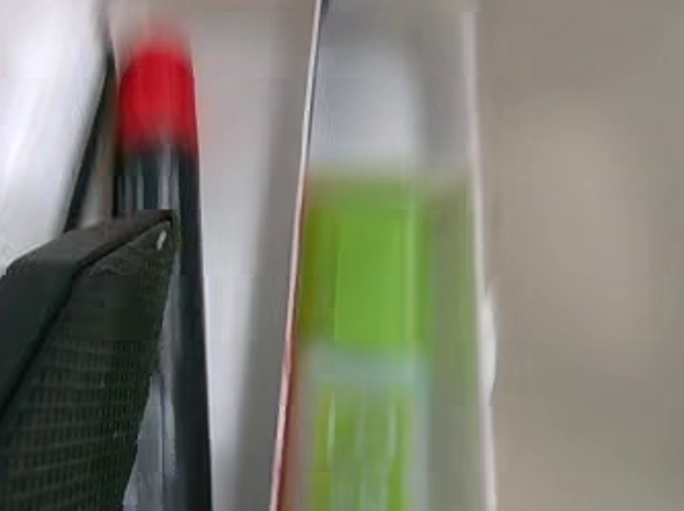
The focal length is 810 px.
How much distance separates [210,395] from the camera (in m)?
0.158

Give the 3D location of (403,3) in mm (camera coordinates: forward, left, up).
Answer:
(204, -16, 65)

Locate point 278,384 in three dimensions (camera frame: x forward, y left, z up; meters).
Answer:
(0.157, 0.012, -0.024)

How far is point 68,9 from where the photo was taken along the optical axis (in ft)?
0.653

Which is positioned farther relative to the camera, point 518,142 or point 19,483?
point 518,142

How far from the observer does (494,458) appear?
0.503ft

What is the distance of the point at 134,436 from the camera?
0.297 feet

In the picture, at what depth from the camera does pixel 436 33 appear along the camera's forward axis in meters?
0.200

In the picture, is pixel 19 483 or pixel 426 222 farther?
pixel 426 222

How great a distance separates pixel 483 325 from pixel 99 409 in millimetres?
99

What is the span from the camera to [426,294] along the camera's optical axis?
0.167 metres

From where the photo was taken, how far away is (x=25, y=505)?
0.216ft

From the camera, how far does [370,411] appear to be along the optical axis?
156 mm

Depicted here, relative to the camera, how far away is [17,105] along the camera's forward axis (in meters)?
0.183

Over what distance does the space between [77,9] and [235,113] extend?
5.1 centimetres

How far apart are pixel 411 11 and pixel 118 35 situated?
0.242 feet

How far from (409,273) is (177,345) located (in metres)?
0.048

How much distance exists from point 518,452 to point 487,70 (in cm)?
9.3

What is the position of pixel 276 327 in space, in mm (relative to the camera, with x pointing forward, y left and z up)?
(163, 13, -14)

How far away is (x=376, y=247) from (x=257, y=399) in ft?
0.130
